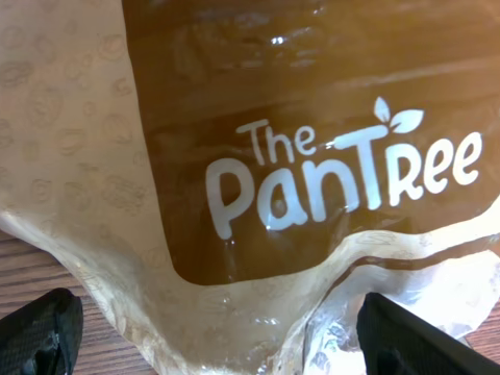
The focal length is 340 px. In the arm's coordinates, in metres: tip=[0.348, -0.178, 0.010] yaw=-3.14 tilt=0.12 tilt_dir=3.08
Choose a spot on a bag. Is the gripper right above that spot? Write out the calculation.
Bag: at (218, 325)
Going straight down, the gripper lands at: (213, 307)
Error right in the picture ≈ 0.000 m
Error up in the picture ≈ 0.001 m
Picture right, in the arm's axes = (cos(yaw), sin(yaw)) = (cos(-3.14), sin(-3.14)) = (-1.000, -0.002)
Picture up, in the arm's axes = (-sin(yaw), cos(yaw)) = (0.002, -1.000)
Move = error right · picture right + error up · picture up = 0.000 · (-1.000, -0.002) + 0.001 · (0.002, -1.000) = (0.000, -0.001) m
Goal = tip + move = (0.348, -0.178) + (0.000, -0.001) = (0.348, -0.179) m
Distance to move = √(0.000² + (-0.001)²) = 0.001 m
Lined up (within 0.02 m)? 0.001 < 0.02, so yes
